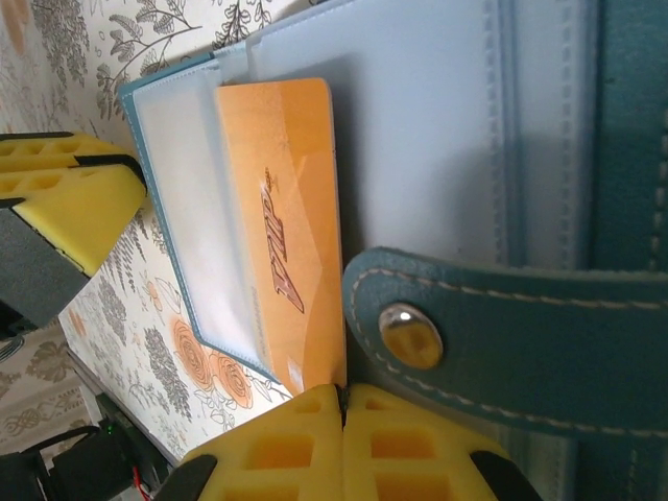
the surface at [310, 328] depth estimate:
9.7 cm
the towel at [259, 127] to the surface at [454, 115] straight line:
not in this picture
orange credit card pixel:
[287, 230]
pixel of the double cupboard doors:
not in the image
